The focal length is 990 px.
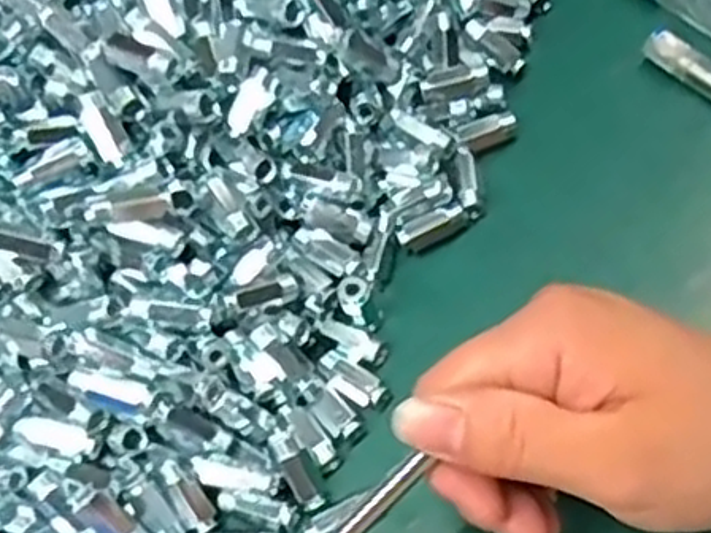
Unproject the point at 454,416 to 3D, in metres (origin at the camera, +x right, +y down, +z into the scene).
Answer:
(0.028, 0.041, 0.271)

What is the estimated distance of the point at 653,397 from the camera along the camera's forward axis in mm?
256

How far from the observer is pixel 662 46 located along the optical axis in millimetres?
396

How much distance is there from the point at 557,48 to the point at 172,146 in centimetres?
16.4

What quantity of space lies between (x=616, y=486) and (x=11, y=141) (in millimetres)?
247

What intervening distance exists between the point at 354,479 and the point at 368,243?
90 millimetres

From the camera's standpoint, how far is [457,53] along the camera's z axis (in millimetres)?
414

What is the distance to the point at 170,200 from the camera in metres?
0.374

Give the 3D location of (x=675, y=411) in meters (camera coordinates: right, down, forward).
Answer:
(0.086, 0.039, 0.254)

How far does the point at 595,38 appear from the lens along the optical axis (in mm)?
422

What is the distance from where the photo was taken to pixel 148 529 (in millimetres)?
351

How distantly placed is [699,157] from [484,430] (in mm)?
180

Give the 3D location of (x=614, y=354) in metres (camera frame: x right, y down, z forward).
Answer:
(0.072, 0.024, 0.265)

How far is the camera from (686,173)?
38.5 cm

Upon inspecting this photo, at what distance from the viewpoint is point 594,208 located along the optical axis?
15.45 inches

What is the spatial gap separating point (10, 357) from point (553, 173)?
0.212 m

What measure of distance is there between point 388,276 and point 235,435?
84mm

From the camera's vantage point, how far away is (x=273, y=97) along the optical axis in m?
0.387
